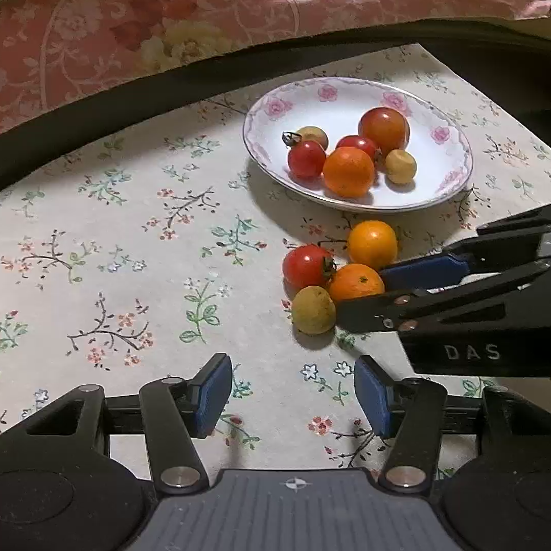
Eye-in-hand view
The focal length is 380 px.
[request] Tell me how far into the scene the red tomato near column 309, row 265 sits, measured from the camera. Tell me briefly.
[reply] I'd say 213 millimetres.
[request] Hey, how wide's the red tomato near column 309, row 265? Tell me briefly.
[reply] Close to 29 millimetres.
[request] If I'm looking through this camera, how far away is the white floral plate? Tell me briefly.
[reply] About 334 millimetres.
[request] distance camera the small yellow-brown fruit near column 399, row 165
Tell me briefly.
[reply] 268 millimetres or so.
